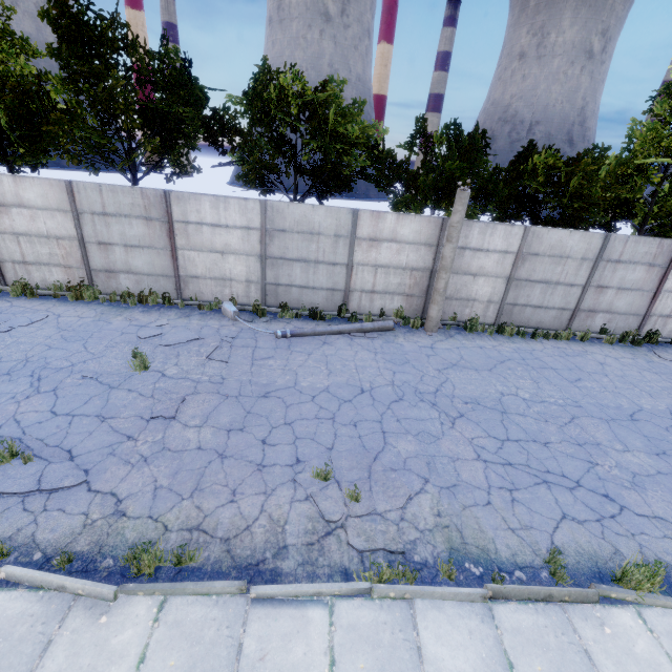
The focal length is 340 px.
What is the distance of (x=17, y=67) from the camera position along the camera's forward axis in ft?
45.0

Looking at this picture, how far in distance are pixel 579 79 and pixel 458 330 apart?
275 ft

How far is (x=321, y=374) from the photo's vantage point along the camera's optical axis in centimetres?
877

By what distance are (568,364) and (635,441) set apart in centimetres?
349

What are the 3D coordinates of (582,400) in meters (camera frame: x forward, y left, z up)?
(8.82, -6.46, -1.70)

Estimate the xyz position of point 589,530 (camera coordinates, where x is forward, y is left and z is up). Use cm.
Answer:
(538, -406, -312)

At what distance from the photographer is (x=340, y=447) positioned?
21.3 feet

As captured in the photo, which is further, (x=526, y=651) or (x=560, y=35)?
(x=560, y=35)

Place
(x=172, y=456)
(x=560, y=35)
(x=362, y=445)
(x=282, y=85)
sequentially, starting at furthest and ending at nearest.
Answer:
(x=560, y=35), (x=282, y=85), (x=362, y=445), (x=172, y=456)

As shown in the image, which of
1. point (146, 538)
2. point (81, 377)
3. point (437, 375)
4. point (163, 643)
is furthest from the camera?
point (437, 375)

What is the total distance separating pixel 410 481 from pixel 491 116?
296 ft

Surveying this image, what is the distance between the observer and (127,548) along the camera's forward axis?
4.48 metres

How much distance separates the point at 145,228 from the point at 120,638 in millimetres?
10959

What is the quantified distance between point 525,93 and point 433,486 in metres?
88.5

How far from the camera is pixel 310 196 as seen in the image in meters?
17.4

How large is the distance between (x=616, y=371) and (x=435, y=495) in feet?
28.7

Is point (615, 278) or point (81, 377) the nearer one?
point (81, 377)

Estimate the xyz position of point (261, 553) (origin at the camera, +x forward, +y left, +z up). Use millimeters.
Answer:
(4582, 1009, -2971)

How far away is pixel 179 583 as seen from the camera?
13.3 feet

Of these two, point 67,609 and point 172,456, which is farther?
point 172,456

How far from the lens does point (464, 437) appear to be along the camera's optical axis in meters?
7.10

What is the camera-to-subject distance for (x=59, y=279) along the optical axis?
11875 mm

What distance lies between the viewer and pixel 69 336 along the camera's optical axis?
9.28 metres
